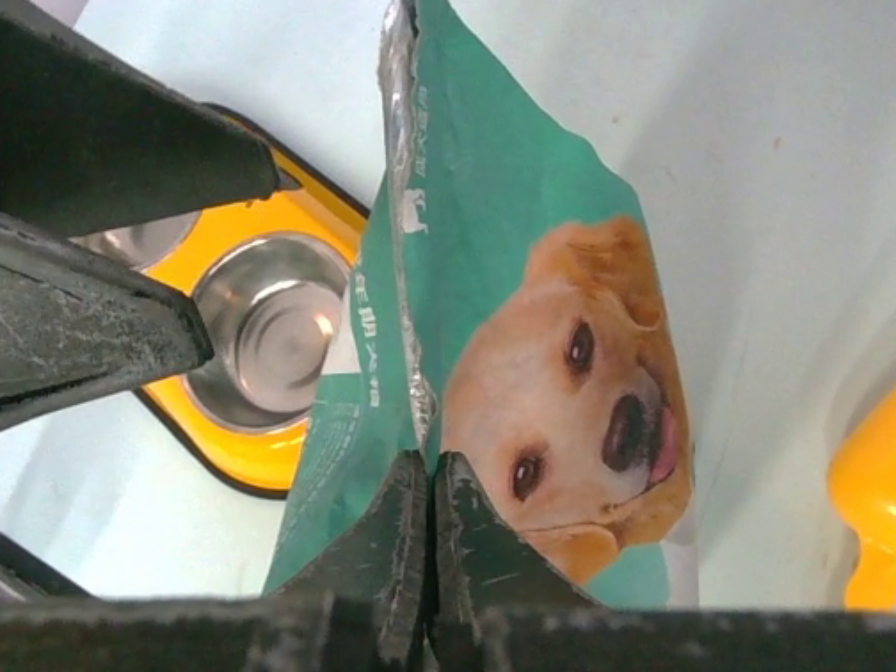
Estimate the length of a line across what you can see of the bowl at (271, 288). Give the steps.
Physical size ≈ 13.7 cm
Edges: (239, 430), (280, 233)
Size in pixels = √((280 - 239)² + (430 - 233)²) = 201 px
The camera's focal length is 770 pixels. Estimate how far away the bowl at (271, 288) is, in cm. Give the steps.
Depth = focal length × physical size / size in pixels = 770 × 13.7 / 201 = 52.5 cm
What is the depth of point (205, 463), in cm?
54.9
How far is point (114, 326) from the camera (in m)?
0.12
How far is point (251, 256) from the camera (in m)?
0.53
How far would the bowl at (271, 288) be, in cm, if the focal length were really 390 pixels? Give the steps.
Depth = focal length × physical size / size in pixels = 390 × 13.7 / 201 = 26.6 cm
